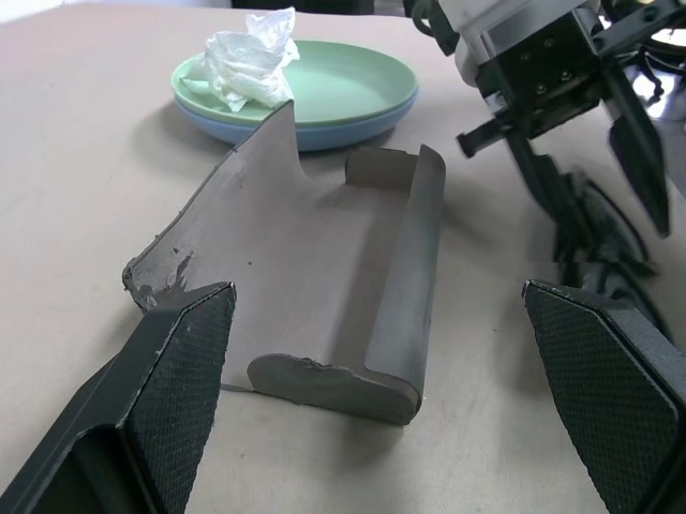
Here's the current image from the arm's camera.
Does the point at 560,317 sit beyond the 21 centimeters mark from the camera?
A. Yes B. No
B.

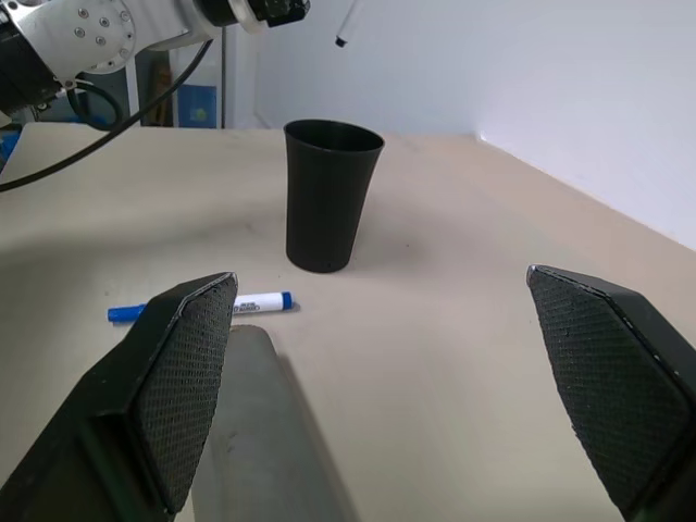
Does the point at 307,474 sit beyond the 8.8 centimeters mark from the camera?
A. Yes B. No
A.

